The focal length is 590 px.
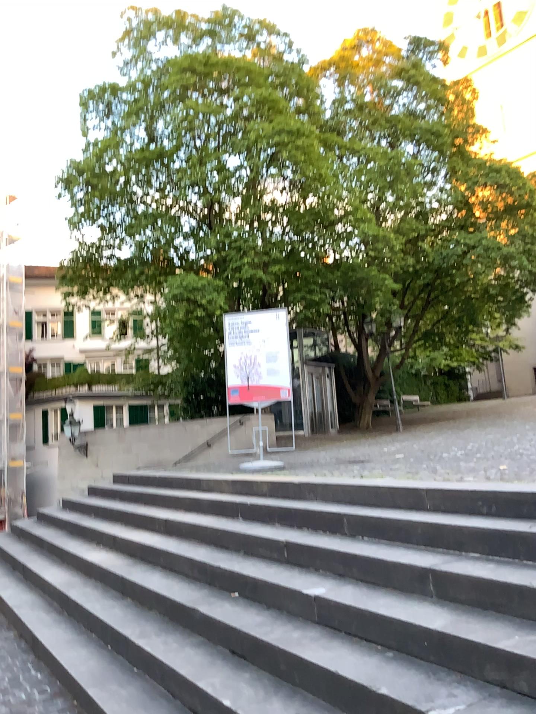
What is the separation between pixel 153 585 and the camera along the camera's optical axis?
415 cm

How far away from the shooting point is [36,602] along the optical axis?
4.80 m

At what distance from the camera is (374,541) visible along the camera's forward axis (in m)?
3.48

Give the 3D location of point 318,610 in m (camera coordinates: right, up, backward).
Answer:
(0.26, -1.35, -3.06)

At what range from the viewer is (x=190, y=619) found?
142 inches

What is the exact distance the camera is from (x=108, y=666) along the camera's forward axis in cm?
350

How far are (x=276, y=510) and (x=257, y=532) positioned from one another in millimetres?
365

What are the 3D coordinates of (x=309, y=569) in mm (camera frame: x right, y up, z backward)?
(263, -1342, -3621)

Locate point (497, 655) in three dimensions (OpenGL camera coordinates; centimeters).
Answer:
(85, -114, -220)

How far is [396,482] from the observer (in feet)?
13.6

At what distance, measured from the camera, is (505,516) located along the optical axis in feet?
10.7

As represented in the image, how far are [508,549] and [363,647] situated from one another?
0.85m

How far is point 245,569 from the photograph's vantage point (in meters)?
3.79

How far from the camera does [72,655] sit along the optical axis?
373 cm
